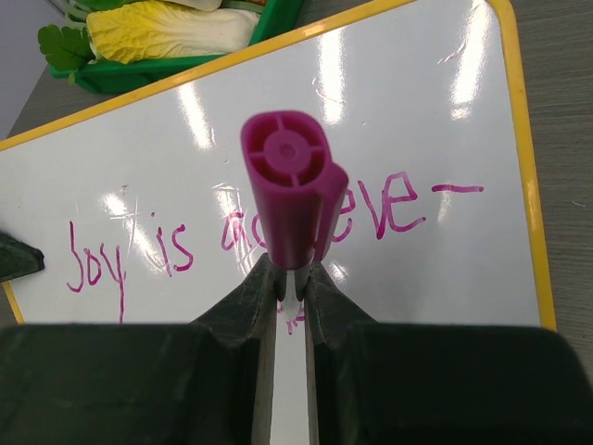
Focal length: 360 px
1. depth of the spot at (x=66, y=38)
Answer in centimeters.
44.1
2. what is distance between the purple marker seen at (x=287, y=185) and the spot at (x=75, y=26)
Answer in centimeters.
58.7
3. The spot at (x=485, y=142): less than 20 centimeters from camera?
Yes.
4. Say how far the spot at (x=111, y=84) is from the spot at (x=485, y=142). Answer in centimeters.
52.4
